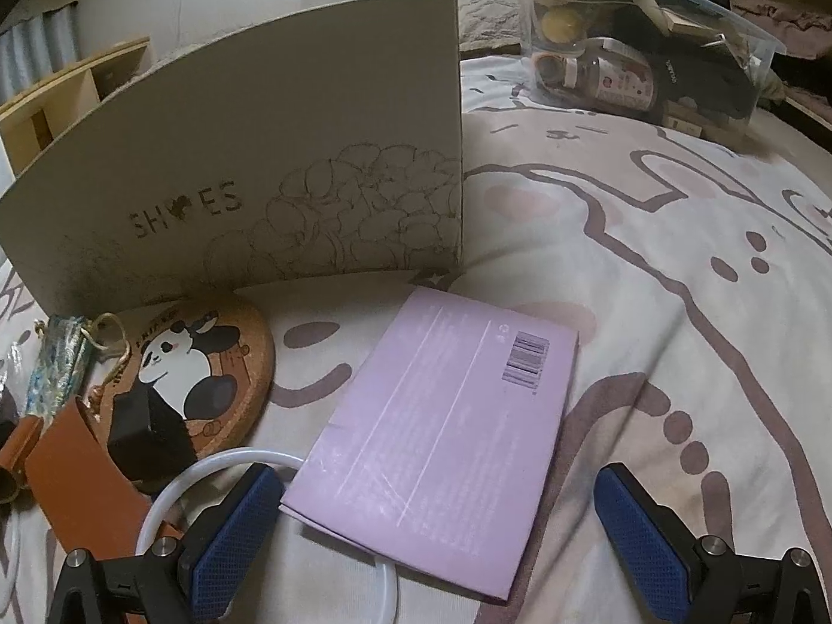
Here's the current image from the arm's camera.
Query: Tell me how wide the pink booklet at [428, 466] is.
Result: That'd be about 6.5 centimetres.
